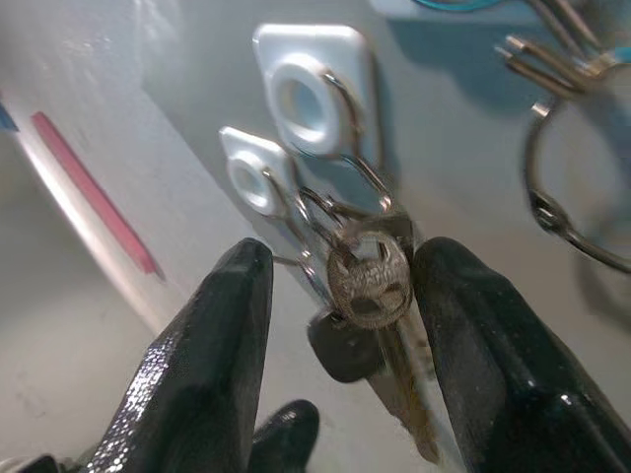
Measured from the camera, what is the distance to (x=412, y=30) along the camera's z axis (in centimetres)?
8.2

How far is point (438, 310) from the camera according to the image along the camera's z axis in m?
0.085

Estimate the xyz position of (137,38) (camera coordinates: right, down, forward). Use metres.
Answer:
(-0.085, -0.095, 0.192)

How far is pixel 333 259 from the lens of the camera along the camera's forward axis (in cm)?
10.4

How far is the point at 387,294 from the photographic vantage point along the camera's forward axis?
10.0cm

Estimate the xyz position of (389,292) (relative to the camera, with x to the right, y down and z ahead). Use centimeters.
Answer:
(1.9, 1.4, 10.0)

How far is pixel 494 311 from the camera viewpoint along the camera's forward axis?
2.65 inches

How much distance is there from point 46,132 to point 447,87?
624 mm

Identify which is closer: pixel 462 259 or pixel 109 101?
pixel 462 259

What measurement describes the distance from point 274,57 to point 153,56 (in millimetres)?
104

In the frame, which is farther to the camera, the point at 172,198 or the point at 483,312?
the point at 172,198

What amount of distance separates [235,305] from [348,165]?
0.221 ft

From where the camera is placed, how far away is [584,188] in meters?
0.074

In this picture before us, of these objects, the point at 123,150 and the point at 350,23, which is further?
the point at 123,150

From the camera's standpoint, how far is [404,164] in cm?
10.6

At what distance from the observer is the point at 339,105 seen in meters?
0.102

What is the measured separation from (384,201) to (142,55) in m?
0.156
